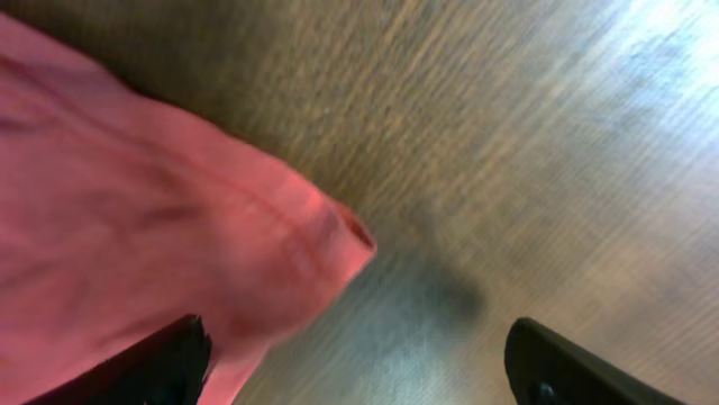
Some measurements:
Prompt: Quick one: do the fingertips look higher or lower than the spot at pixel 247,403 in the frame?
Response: Higher.

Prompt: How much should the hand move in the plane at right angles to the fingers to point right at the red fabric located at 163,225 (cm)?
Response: 5.7 cm to the left, 2.0 cm up.

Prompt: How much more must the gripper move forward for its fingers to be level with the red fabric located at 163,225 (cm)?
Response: 2.2 cm.

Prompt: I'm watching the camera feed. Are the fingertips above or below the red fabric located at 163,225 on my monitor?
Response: Below.

